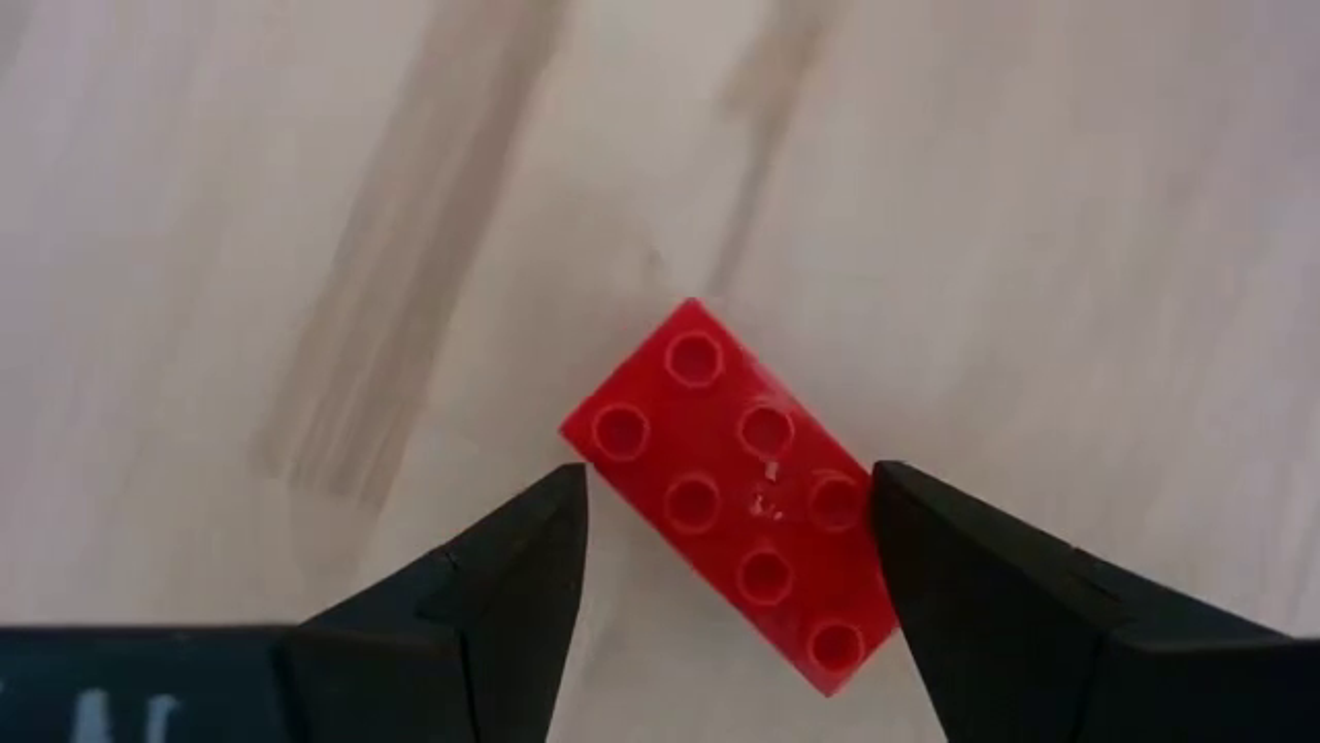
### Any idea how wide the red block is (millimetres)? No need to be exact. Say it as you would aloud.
Thirty millimetres.

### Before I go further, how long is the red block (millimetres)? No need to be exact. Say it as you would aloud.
Sixty-one millimetres.

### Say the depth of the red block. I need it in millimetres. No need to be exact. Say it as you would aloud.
One hundred eight millimetres.

